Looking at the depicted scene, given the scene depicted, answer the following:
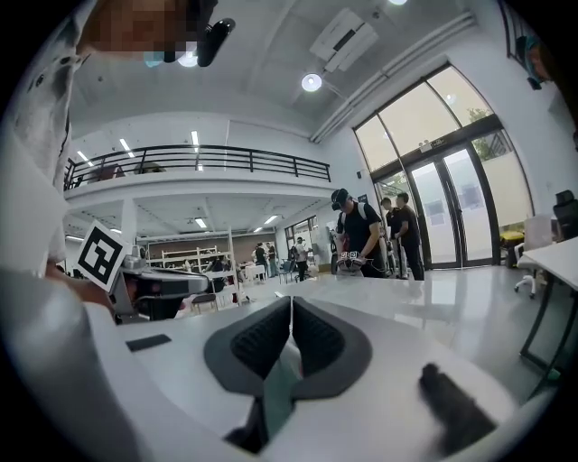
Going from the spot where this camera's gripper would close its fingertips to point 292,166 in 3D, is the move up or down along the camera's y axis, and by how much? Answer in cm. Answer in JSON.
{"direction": "up", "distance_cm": 203.2}

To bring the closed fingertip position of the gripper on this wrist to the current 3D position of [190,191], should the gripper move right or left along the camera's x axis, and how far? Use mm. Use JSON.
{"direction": "left", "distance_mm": 2104}

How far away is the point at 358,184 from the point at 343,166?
0.905 meters

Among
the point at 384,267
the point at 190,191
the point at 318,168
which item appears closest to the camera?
the point at 384,267

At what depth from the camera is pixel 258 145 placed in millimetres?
3648

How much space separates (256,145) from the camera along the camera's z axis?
11.889 ft

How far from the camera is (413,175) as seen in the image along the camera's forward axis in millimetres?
2500

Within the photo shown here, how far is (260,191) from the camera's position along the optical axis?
3.045m

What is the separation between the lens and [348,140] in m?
3.784

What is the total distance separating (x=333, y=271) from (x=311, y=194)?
2142 mm

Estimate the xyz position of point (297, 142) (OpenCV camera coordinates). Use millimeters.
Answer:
(198, -3201, 4357)

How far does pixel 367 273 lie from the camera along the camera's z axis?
1.235 m

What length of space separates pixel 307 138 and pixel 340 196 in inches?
183.40

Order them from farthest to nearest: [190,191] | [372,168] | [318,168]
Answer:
[318,168] → [372,168] → [190,191]

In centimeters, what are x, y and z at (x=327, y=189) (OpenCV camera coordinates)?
(108.7, -128.1, 402.0)

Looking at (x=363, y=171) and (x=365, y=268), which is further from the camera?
(x=363, y=171)

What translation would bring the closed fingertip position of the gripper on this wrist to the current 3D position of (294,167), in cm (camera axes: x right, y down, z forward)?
(9.2, -198.9, 377.1)

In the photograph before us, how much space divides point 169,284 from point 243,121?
16.895ft

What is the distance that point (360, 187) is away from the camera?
11.818 feet

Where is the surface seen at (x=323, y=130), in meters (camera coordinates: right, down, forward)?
(1.133, -3.620, 4.150)

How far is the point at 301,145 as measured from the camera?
437.9 centimetres

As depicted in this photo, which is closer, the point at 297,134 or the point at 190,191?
the point at 190,191

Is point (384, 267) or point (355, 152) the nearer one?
point (384, 267)

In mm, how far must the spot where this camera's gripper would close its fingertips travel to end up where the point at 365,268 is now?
1393

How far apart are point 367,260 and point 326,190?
318.7cm

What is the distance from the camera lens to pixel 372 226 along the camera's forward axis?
1.232 metres

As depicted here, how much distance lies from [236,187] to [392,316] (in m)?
3.185
